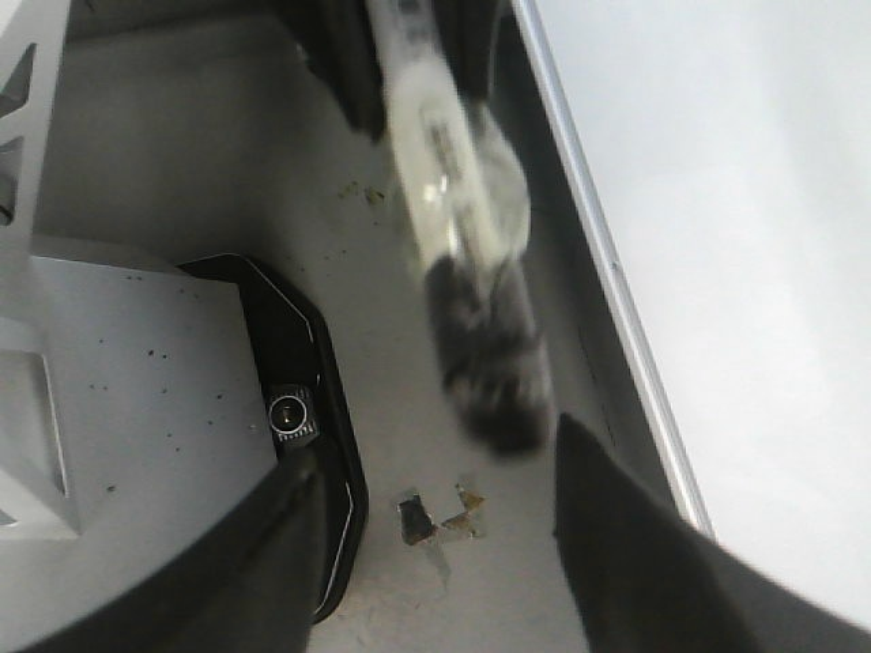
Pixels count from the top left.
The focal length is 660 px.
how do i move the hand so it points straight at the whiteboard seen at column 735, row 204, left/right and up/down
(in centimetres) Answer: right: 15.2, up: 0.3
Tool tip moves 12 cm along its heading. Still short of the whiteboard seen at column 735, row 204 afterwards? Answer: Yep.
